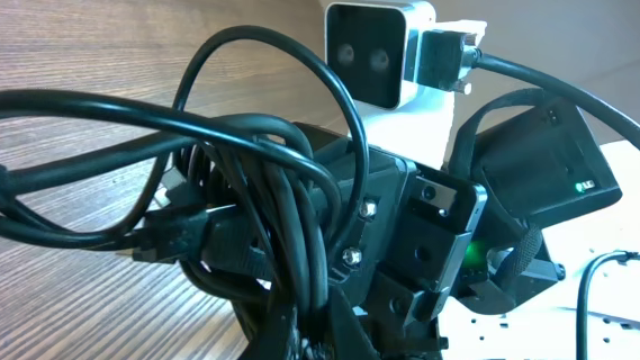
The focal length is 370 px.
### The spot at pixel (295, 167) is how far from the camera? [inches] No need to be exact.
4 inches

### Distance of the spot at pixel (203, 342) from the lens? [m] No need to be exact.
0.34 meters

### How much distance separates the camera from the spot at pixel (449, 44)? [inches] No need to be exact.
6 inches

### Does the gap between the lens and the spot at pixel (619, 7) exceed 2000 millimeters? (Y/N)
N

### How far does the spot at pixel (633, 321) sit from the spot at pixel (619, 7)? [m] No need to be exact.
0.60 meters

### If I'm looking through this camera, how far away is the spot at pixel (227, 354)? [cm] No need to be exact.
36 centimeters

